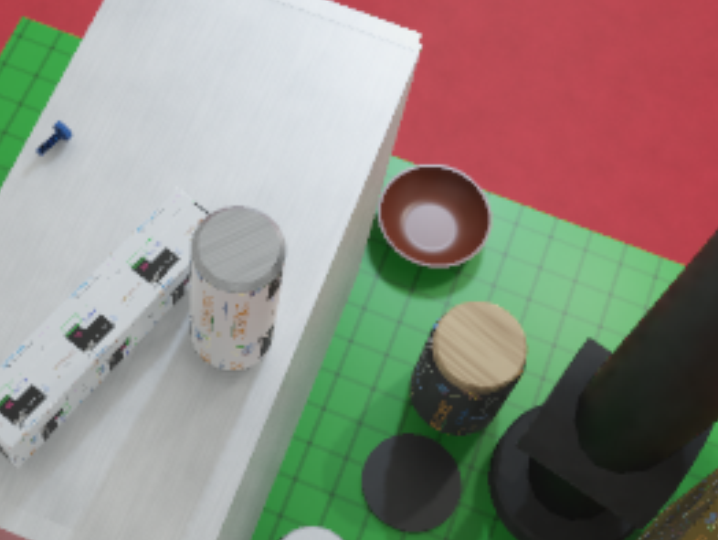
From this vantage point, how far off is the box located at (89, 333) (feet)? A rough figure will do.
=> 3 ft.
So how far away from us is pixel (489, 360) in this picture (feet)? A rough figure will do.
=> 4 ft.
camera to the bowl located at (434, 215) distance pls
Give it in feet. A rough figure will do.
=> 5 ft.
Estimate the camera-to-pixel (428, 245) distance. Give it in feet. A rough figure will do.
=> 4 ft.
